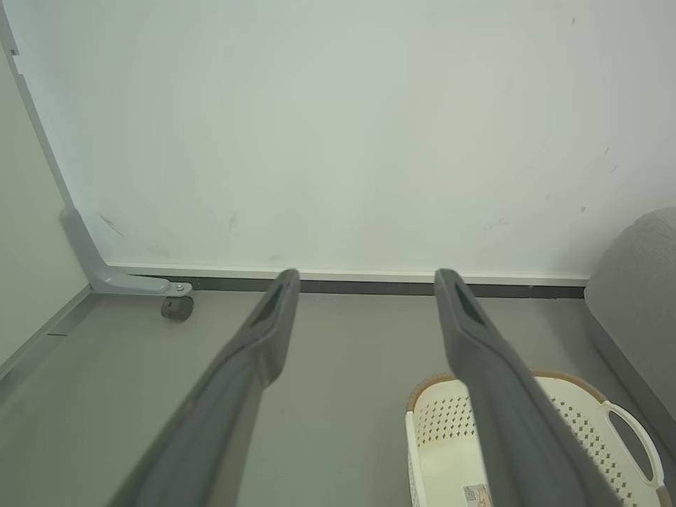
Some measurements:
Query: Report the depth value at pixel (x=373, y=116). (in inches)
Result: 24.7 in.
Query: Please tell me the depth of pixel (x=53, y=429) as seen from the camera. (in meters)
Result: 0.554 m.
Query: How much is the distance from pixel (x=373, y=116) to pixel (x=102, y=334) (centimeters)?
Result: 70.4 cm.
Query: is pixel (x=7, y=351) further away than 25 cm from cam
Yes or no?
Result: Yes.
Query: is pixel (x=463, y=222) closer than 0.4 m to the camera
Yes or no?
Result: No.
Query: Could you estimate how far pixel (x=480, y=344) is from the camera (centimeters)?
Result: 7.8 cm.
